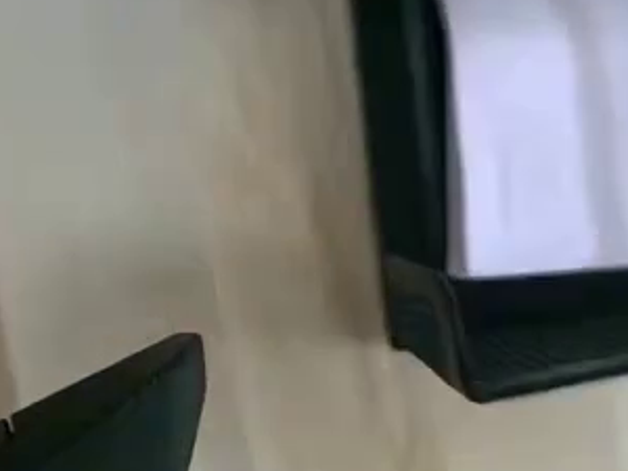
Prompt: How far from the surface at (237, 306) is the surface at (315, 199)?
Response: It's about 2.9 cm.

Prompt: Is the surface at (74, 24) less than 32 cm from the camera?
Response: Yes.

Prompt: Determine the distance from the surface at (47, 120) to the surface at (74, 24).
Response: The distance is about 2.1 cm.

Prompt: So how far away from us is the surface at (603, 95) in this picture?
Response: It's about 14.4 cm away.

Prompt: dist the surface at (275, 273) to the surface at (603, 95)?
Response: Best guess: 8.3 cm.

